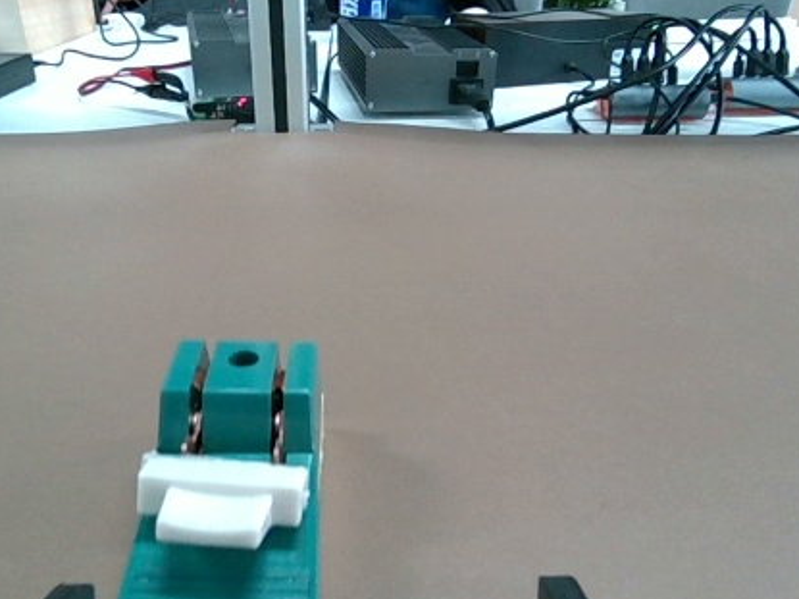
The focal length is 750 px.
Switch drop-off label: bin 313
**Along the gripper's own up/down axis, how far is the load switch near 220,594 from the gripper's pointing line? Answer in a sentence.**
To bring the jaws onto the load switch near 220,594 vertically in the wrist view, the gripper should travel 3mm up.

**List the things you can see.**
A green and white switch, a brown surface, grey metal boxes, black cables, a red and black lead, a metal post and a white table.

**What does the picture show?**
A green knife switch with a white handle sits on a brown surface, with electronic equipment and cables on a white table behind it.

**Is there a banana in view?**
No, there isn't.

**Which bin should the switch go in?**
Bin 313

**Is the load switch near 220,594 left or right of the gripper, and by how much? Answer in a sentence.**
The left/right gap between the gripper fingers and the load switch near 220,594 measures 22mm left.

